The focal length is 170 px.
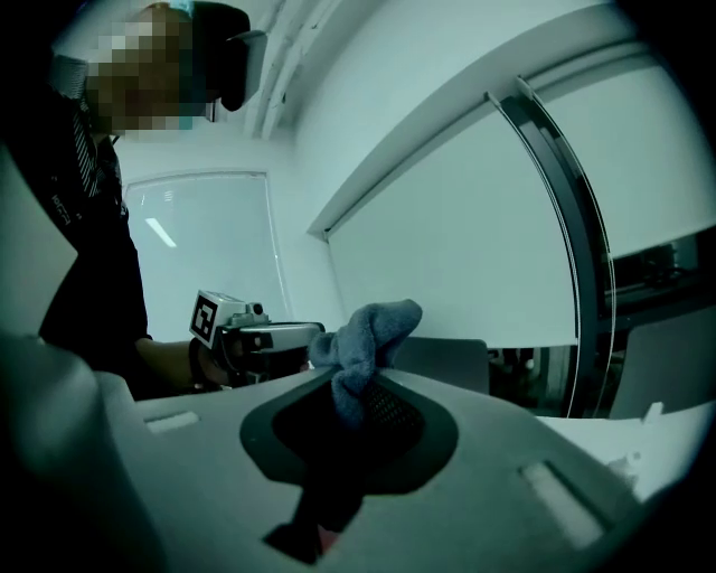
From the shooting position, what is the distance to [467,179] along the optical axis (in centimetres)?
46.9

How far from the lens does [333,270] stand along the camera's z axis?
4.136 feet

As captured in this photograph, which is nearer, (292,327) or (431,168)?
(292,327)

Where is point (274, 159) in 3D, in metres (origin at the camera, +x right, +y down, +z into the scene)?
(-0.707, -1.057, 1.176)

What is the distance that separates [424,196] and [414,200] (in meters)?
0.05

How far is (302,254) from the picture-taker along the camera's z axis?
118.3 cm

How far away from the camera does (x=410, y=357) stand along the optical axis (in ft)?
1.87

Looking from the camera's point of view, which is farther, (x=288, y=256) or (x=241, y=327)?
(x=288, y=256)

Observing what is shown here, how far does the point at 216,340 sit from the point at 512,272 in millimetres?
713

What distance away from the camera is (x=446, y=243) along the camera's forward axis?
0.58 m

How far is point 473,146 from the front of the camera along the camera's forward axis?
0.41 metres

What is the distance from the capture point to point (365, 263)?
0.97 m

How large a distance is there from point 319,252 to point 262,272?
1.420 ft

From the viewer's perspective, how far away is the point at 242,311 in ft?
0.70

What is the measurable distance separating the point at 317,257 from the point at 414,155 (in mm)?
902

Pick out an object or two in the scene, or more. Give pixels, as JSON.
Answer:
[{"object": "windows", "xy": [649, 268]}]

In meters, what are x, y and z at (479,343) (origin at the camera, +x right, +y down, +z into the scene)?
(0.313, 0.154, 0.367)
